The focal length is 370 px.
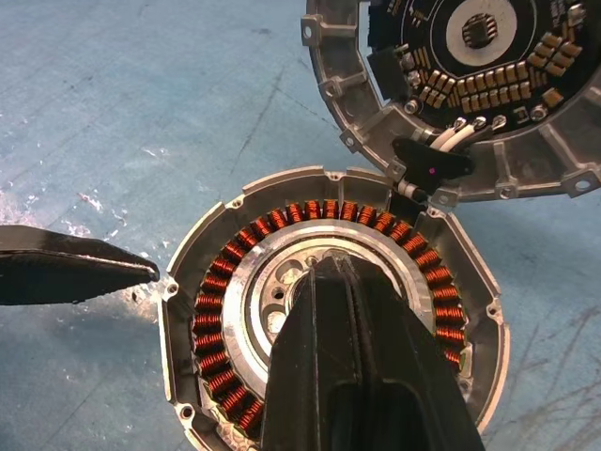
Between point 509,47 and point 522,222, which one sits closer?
point 509,47

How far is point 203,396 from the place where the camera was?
0.10 meters

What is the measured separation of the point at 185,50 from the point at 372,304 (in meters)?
0.21

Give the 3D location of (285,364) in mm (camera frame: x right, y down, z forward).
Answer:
(-2, 24, 64)

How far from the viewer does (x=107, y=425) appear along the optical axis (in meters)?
0.13

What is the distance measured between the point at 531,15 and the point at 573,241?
0.11m

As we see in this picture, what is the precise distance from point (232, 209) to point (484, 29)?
8.3 cm

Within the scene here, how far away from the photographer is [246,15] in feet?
0.79

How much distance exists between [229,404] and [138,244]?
0.295ft

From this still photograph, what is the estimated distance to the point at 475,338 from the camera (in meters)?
0.10

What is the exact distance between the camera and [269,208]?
0.12 m

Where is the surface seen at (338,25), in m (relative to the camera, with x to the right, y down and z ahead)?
(0.012, -0.054, 0.099)

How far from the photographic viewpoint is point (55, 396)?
0.13m

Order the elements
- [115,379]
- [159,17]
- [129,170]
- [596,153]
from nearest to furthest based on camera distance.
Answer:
[596,153]
[115,379]
[129,170]
[159,17]

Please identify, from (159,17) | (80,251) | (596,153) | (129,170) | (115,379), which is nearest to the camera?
(596,153)

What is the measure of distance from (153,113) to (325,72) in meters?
0.13

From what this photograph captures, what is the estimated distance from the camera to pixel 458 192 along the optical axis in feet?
0.35

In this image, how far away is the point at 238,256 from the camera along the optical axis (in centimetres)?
11.8

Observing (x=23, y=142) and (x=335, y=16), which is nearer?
(x=335, y=16)

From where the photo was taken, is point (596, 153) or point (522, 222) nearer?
point (596, 153)

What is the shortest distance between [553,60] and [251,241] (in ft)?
0.30

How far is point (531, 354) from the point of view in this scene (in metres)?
0.13

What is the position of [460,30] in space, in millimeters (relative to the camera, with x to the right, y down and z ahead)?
(40, -48, 89)
